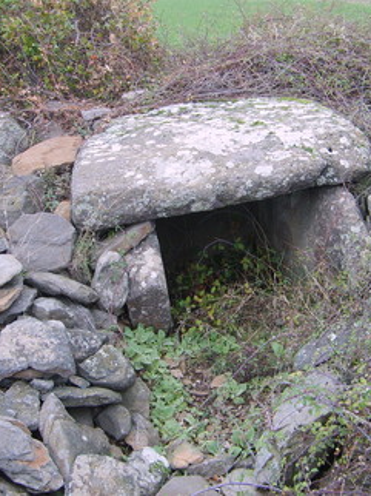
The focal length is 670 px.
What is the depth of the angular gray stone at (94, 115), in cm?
550.8
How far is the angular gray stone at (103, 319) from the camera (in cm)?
411.7
